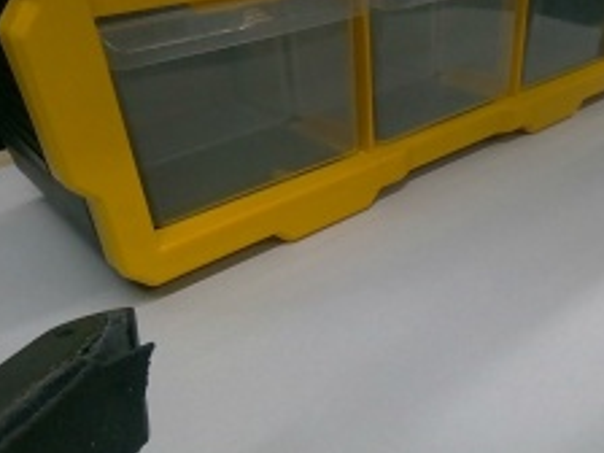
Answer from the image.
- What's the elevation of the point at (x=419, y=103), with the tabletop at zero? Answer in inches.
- approximately 1.6 in
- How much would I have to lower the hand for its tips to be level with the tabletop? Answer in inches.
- approximately 3.0 in
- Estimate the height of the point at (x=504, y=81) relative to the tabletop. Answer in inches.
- approximately 1.4 in
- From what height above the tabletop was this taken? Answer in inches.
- approximately 5.9 in
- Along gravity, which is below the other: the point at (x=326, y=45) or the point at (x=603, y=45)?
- the point at (x=603, y=45)
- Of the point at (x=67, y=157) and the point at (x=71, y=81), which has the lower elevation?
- the point at (x=67, y=157)
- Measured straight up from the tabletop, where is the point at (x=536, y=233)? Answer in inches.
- approximately 0.0 in
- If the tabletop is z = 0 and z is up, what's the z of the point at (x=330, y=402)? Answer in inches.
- approximately 0.0 in
